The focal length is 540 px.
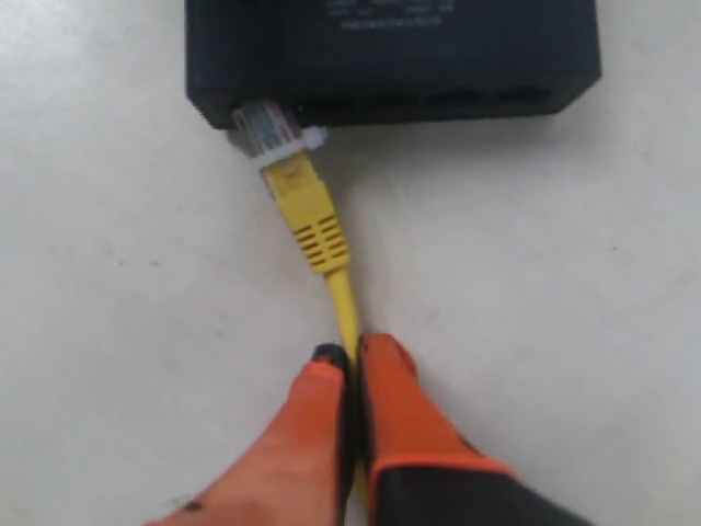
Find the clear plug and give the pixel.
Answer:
(267, 128)

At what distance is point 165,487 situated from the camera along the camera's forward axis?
126 millimetres

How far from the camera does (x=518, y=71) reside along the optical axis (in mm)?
106

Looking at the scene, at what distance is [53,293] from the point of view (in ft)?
0.423

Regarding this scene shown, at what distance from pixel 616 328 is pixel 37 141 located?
0.147 metres

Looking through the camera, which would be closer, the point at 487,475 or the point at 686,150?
the point at 487,475

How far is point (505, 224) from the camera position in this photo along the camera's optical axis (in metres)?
0.133

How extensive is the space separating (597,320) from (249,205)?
0.089 metres

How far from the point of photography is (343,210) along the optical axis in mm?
130

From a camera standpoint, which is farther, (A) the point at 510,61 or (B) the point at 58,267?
(B) the point at 58,267

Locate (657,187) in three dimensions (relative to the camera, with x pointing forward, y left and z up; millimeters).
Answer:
(135, -76, 13)

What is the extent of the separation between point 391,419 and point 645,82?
10.9cm

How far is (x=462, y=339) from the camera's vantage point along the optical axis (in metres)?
0.131

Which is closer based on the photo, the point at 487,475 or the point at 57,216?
the point at 487,475

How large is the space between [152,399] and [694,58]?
0.157 meters

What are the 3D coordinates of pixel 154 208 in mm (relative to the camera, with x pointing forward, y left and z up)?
(130, 46, 8)

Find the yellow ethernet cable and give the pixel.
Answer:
[319,231]

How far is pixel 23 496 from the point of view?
127 mm

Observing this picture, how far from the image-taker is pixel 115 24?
133mm
